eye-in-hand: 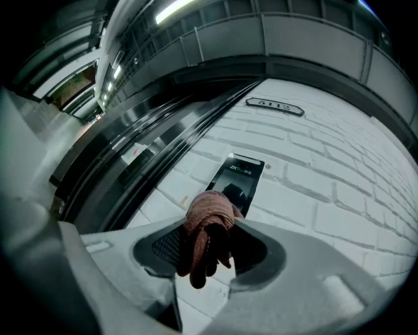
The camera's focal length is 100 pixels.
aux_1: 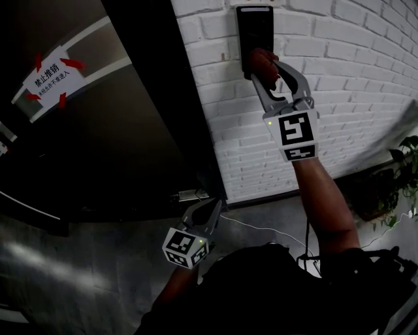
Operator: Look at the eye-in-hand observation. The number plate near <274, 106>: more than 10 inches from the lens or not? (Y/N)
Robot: Y.
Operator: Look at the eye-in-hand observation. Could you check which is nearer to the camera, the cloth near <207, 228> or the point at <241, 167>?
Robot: cloth near <207, 228>
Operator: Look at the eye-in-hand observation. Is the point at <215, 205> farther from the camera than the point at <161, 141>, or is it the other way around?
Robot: point at <161, 141>
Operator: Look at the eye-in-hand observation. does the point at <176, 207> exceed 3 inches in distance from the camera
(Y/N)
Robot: Y.
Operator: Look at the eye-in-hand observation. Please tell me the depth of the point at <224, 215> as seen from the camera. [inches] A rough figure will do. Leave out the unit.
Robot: 3
